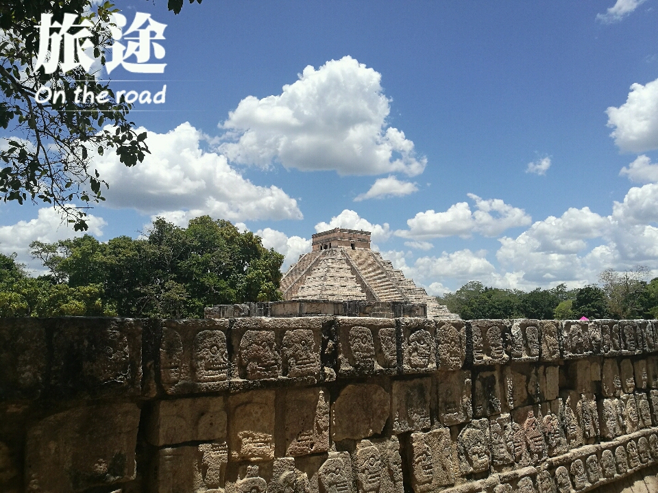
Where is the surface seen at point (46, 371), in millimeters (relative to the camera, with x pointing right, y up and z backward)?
(-1216, -538, -2293)

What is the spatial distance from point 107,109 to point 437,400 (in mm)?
3407

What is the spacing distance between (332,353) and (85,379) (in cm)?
147

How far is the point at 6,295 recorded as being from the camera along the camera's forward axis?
2053 centimetres

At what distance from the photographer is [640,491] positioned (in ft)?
18.5

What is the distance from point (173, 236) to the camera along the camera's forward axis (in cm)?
2725

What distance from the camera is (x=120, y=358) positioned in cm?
250

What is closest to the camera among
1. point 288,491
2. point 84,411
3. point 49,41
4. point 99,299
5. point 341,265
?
point 84,411

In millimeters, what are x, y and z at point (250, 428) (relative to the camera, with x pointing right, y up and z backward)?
(-443, -1026, -3008)

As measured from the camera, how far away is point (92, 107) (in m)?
4.20

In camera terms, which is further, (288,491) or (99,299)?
(99,299)

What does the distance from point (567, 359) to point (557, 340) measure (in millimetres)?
294

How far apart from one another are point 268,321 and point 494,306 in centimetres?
5988

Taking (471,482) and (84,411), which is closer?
(84,411)

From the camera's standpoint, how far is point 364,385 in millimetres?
3516

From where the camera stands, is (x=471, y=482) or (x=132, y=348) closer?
(x=132, y=348)

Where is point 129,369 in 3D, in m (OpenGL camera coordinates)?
(-0.95, -0.58, -2.53)

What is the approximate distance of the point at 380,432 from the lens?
359 centimetres

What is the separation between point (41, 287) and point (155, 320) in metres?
24.5

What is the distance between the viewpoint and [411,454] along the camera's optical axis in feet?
12.2

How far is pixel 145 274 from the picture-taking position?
2525 cm

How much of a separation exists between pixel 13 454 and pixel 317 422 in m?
1.62

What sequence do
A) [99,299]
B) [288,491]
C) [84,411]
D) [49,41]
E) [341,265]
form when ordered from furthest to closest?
[341,265] > [99,299] > [49,41] > [288,491] > [84,411]
